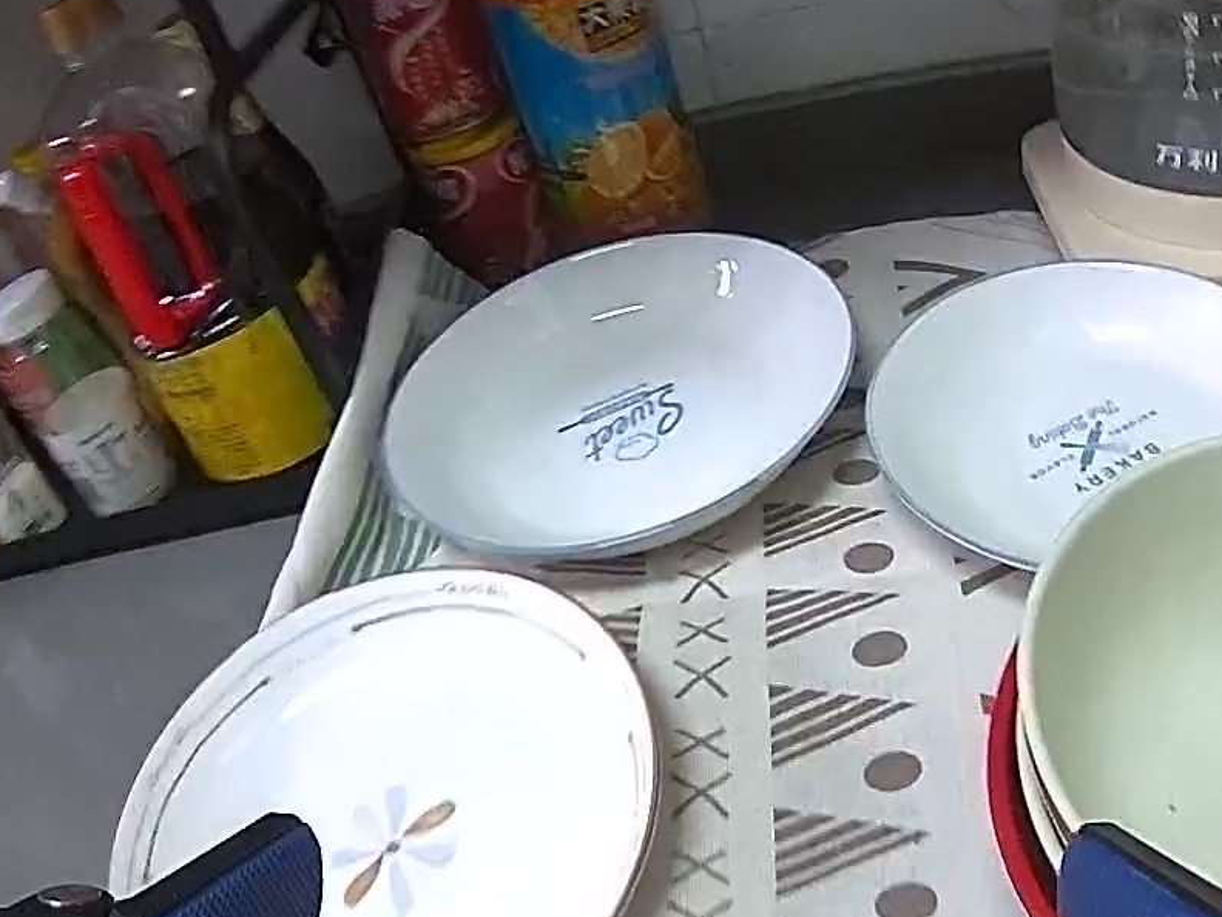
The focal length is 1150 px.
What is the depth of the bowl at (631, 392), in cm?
45.3
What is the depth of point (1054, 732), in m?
0.24
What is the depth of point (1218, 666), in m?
0.28
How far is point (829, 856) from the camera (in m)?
0.32
